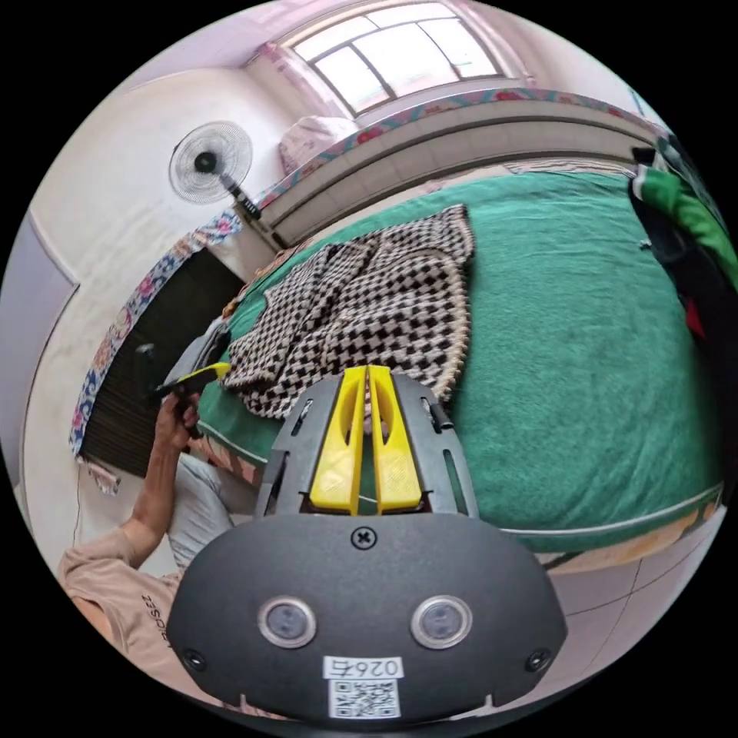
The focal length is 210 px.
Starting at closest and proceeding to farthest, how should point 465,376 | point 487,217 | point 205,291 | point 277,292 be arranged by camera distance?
point 465,376 < point 487,217 < point 277,292 < point 205,291

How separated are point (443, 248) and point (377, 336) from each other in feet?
0.73

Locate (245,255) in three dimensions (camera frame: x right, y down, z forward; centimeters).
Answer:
(-111.3, -109.0, 159.2)

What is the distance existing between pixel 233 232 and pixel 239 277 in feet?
1.54

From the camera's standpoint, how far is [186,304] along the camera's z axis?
3.742ft

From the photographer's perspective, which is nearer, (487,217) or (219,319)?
(487,217)

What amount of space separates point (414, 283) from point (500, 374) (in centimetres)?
23.8

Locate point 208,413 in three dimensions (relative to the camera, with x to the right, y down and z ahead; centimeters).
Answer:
(-57.8, 13.9, 64.7)

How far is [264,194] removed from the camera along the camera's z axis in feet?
4.54

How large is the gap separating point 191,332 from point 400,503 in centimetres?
171.6

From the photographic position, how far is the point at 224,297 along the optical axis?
138.7 cm

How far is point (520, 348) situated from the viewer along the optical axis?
23.7cm

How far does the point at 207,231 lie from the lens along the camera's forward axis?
1207 mm

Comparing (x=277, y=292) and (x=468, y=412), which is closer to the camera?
(x=468, y=412)

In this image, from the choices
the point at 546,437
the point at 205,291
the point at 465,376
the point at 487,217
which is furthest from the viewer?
the point at 205,291

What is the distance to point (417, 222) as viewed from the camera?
1.644 ft

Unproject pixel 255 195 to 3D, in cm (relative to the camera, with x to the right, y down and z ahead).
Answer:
(-103.5, -165.8, 140.1)

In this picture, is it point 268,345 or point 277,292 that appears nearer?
point 268,345

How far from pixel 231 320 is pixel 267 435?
3.493ft

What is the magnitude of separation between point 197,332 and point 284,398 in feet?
4.48

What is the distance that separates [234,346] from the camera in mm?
677

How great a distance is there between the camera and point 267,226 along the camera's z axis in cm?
144.1

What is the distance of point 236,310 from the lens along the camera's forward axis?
119.4 centimetres
